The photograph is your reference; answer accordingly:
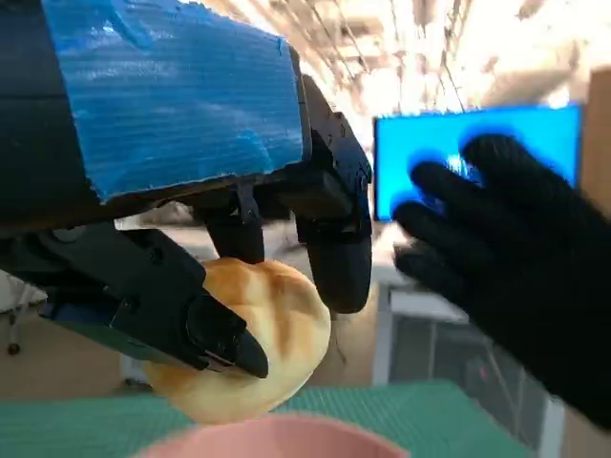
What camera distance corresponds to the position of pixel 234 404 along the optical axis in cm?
13.2

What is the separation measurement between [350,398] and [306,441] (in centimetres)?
20.4

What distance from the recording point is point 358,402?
0.46m

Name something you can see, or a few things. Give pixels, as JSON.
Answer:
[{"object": "round bread roll", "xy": [294, 336]}]

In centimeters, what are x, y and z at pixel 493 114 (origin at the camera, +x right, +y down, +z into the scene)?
(57.7, -35.6, 113.5)

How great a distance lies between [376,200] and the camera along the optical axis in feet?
4.11

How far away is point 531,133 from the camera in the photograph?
43.67 inches

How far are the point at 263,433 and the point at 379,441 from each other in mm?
83

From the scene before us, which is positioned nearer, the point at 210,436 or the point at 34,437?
the point at 210,436

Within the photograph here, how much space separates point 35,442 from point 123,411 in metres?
0.08

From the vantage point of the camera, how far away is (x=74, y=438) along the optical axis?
0.36m

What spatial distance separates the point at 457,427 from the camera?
0.41m

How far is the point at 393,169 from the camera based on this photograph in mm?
1230

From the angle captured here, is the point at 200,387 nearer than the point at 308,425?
Yes

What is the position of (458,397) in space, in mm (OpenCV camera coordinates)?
(197, 212, 475)

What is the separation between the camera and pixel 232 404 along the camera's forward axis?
5.19 inches

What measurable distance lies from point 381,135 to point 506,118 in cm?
37.5
